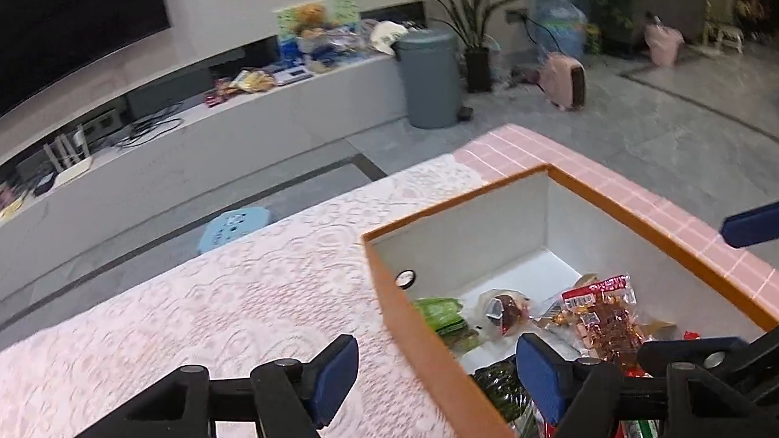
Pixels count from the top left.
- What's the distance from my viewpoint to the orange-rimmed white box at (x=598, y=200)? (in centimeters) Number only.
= 38.6
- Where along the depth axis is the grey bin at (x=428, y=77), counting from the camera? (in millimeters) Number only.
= 1643
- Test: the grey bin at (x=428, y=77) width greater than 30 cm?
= No.
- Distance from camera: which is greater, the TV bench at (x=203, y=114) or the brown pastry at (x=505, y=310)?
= TV bench
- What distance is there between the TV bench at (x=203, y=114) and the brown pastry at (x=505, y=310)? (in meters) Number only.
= 1.564
